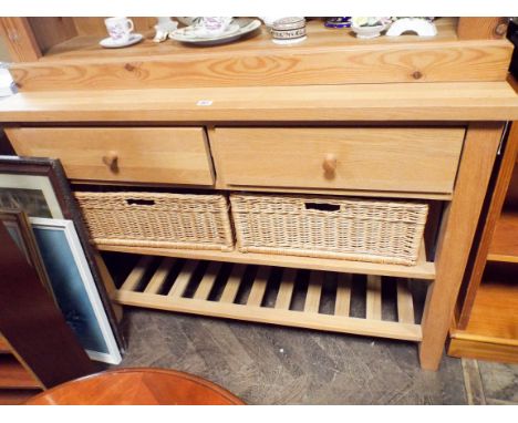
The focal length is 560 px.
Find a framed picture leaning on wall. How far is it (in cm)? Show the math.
Location: (75, 287)
Edge pixels: (45, 218), (110, 363)
Size in the image = √((110 - 45)² + (363 - 218)²) = 159 px
Physical size ≈ 51.1 cm
Depth = focal length · physical size / size in the image = 560 · 51.1 / 159 = 180.0 cm
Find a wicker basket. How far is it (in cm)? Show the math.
Location: (330, 227)
Edge pixels: (235, 220), (421, 234)
Size in the image = √((421 - 235)² + (234 - 220)²) = 187 px
Physical size ≈ 53.2 cm
Depth = focal length · physical size / size in the image = 560 · 53.2 / 187 = 159.3 cm
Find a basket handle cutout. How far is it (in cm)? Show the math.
Location: (322, 206)
Edge pixels: (304, 205), (339, 207)
Size in the image = √((339 - 304)² + (207 - 205)²) = 35 px
Physical size ≈ 11.1 cm
Depth = focal length · physical size / size in the image = 560 · 11.1 / 35 = 177.6 cm
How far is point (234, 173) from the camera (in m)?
1.52
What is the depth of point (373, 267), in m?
1.62
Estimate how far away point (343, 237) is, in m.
1.60
